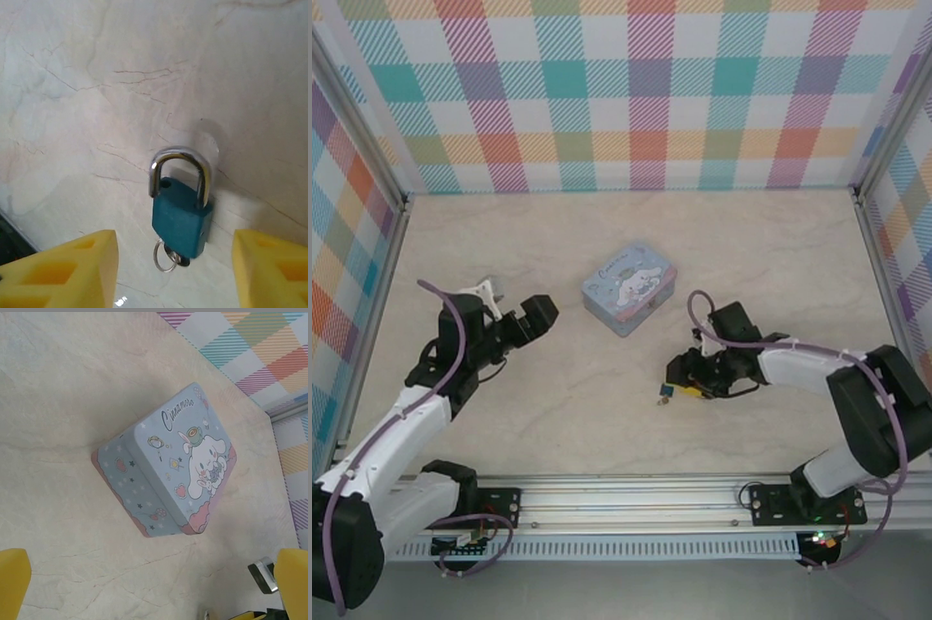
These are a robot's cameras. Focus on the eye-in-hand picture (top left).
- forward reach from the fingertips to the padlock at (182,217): 0.9 cm
